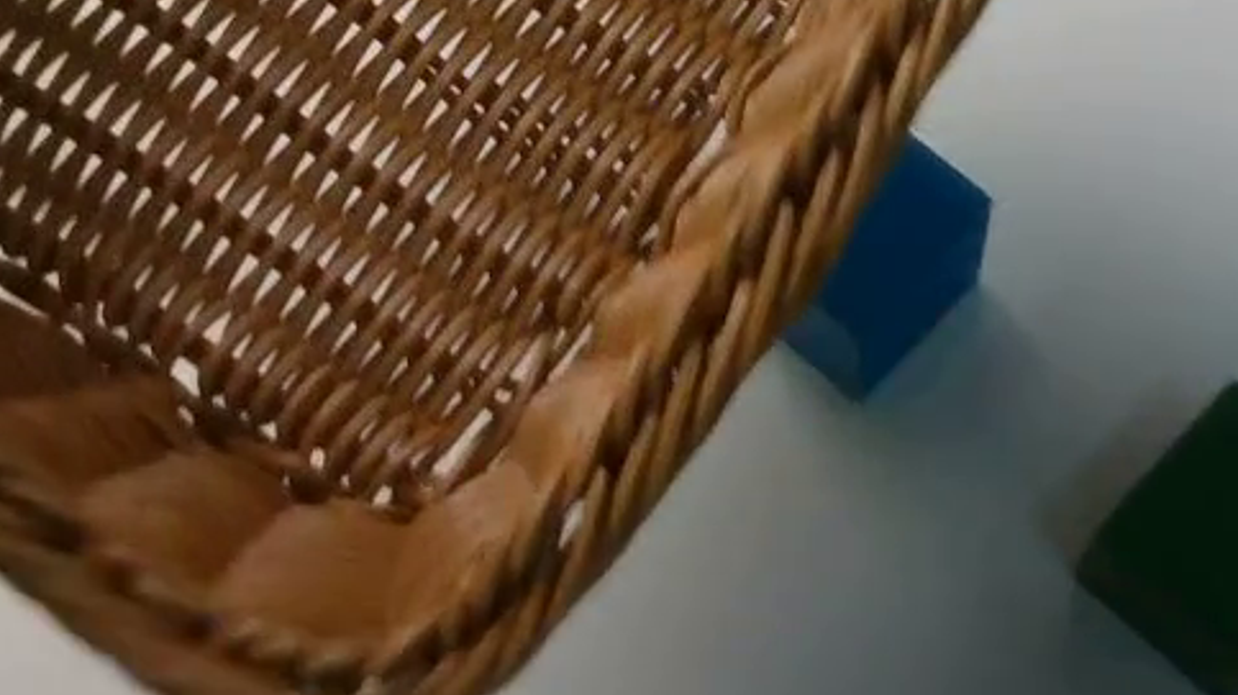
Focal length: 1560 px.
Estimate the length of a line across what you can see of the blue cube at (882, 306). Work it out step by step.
Actual size ≈ 6.6 cm
Edges: (833, 385), (966, 175)
Size in the image = √((966 - 833)² + (385 - 175)²) = 249 px
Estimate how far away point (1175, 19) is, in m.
0.445
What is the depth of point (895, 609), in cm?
39.5
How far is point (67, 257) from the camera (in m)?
0.295
